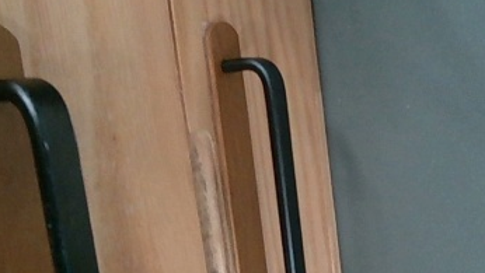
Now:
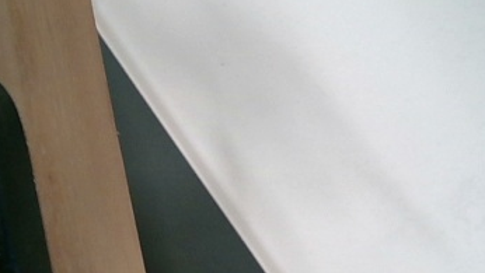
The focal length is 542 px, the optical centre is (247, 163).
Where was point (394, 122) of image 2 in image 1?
out of view
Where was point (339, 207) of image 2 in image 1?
out of view
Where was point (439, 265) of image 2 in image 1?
out of view
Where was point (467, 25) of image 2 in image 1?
out of view
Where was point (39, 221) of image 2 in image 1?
moved
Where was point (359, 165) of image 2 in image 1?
out of view
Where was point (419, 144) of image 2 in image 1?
out of view
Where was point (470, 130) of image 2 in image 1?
out of view
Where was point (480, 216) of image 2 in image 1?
out of view
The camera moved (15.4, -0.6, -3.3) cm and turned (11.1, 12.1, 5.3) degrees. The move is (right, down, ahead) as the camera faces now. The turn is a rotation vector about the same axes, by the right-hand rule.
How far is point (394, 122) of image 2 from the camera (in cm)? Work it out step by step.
Same point in image 1: out of view, so can't triangulate
Depth ≈ 35.0 cm
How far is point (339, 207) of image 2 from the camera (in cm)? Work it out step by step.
Same point in image 1: out of view, so can't triangulate
Depth ≈ 36.5 cm
